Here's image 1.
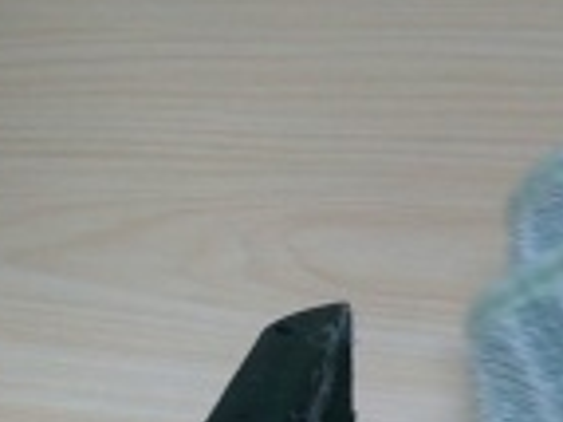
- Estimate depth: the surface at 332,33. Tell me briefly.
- 14.0 inches from the camera.
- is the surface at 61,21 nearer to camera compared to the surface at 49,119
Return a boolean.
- false
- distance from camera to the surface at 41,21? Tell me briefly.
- The depth is 16.1 inches.
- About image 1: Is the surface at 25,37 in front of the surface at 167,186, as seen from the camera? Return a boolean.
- false
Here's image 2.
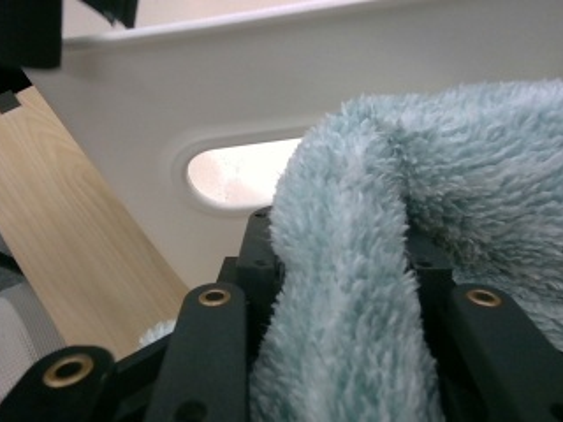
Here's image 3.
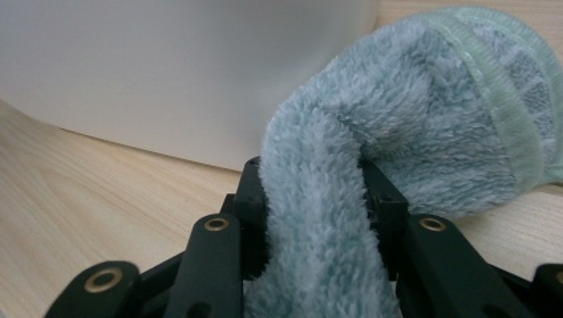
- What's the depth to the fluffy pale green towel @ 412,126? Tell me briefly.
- About 3.1 inches.
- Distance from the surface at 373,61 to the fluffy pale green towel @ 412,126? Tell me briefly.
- Looks like 0.8 inches.
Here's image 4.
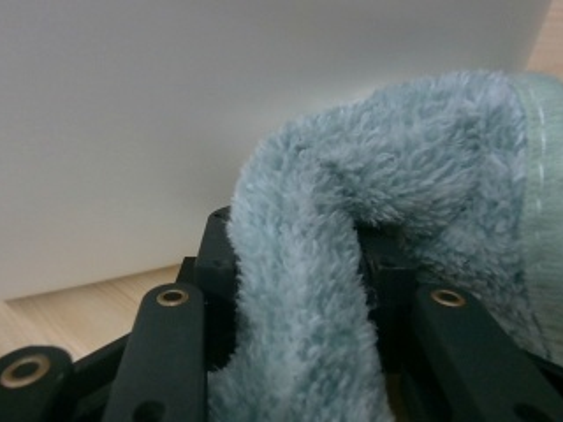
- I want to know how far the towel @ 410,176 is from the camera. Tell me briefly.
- It's roughly 3.1 inches from the lens.
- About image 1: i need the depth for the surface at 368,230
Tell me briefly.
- Roughly 10.4 inches.
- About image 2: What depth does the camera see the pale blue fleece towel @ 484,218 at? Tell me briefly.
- Estimated at 3.1 inches.
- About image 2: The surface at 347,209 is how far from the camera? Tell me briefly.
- Looks like 2.8 inches.
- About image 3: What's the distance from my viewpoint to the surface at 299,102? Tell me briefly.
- About 3.2 inches from the camera.
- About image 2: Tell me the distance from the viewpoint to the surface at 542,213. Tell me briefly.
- Roughly 3.0 inches.
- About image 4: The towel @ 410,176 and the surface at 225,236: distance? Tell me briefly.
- It comes to 1.6 inches.
